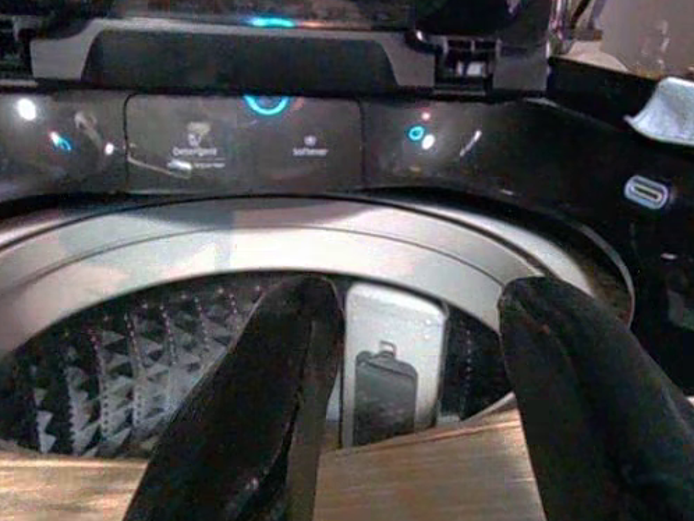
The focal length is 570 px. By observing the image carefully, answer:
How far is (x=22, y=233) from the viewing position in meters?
0.463

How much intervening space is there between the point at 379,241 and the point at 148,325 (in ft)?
0.845

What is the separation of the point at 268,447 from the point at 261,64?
1.470 ft

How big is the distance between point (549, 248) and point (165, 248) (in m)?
0.362

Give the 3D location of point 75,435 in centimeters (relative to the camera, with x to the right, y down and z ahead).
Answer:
(-26.9, 17.4, 58.1)

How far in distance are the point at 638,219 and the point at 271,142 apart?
299 mm

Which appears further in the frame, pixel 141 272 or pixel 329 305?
pixel 141 272

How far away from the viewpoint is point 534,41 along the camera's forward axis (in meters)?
0.487

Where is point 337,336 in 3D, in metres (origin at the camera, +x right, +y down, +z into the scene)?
(-0.001, 0.013, 0.099)

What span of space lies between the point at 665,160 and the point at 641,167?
1.9 cm

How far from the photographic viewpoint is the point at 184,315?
24.49 inches

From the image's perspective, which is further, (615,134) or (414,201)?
(414,201)

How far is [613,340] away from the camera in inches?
2.86

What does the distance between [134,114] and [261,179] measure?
11.4cm

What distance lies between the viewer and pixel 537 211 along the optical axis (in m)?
0.461

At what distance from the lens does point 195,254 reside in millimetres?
582

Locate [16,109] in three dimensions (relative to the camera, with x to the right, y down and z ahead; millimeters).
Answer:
(-251, -115, 439)

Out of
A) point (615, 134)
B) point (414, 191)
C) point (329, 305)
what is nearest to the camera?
point (329, 305)

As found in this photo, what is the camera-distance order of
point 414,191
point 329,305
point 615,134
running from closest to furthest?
point 329,305 → point 615,134 → point 414,191

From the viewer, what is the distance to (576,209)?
0.423 metres

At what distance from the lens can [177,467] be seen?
6.2 cm

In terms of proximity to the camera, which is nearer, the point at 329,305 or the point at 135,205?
the point at 329,305

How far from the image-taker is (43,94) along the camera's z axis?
44.2cm
